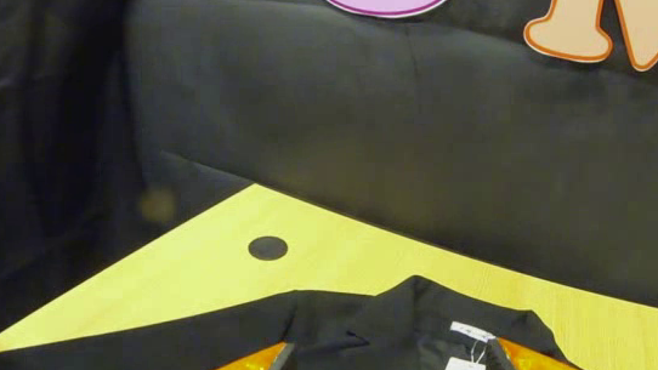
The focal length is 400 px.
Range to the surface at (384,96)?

592mm

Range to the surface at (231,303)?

446mm

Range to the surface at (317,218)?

653mm

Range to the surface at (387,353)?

372mm

